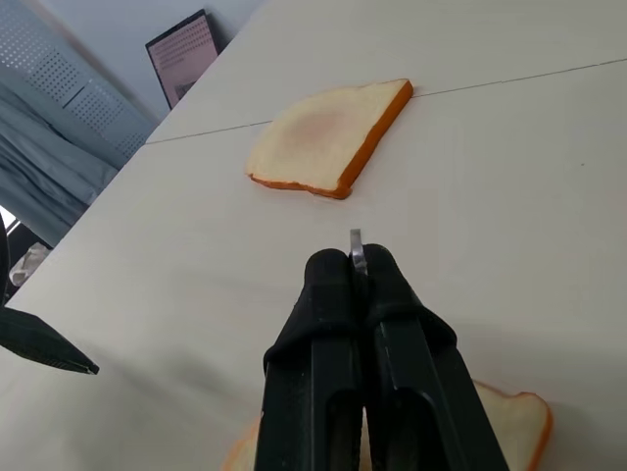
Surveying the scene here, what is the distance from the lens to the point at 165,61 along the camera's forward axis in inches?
42.19

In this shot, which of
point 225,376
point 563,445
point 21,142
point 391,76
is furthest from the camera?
point 21,142

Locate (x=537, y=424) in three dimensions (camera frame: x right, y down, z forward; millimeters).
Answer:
(74, 61, 125)

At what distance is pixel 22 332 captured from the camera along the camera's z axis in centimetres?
17.3

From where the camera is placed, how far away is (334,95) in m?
0.333

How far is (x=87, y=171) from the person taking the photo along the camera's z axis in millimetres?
1308

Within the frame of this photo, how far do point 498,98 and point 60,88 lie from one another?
1507 millimetres

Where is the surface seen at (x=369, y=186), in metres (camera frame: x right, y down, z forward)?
(0.040, -0.032, 0.254)

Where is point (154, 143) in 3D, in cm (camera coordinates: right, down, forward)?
(-24.7, -14.8, 61.5)

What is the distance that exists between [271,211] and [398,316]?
0.784 feet

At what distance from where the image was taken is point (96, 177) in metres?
1.324

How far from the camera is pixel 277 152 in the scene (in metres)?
0.331

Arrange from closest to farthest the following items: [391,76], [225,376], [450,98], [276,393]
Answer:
[276,393]
[225,376]
[450,98]
[391,76]

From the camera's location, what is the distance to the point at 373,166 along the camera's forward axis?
0.266m

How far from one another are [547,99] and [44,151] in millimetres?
1426

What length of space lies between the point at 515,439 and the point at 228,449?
131 mm

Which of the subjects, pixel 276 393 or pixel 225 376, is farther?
pixel 225 376

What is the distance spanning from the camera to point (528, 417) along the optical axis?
12.6cm

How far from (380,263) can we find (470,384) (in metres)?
0.031

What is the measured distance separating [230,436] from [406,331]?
16.4 centimetres

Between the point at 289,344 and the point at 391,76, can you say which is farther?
the point at 391,76

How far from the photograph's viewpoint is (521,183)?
0.191m

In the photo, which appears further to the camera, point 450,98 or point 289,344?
point 450,98
